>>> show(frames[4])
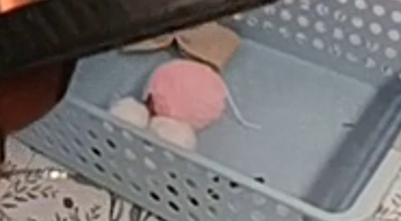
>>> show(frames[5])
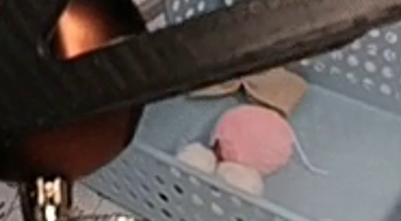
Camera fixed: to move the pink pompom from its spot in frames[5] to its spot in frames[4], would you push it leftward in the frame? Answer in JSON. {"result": "yes"}
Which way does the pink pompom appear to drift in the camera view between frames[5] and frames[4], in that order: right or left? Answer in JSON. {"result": "left"}
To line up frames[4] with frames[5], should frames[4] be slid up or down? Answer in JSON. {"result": "down"}
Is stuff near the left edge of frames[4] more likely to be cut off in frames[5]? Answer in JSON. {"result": "no"}
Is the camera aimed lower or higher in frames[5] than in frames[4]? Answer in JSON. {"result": "higher"}
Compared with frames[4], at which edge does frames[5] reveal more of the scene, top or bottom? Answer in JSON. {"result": "top"}
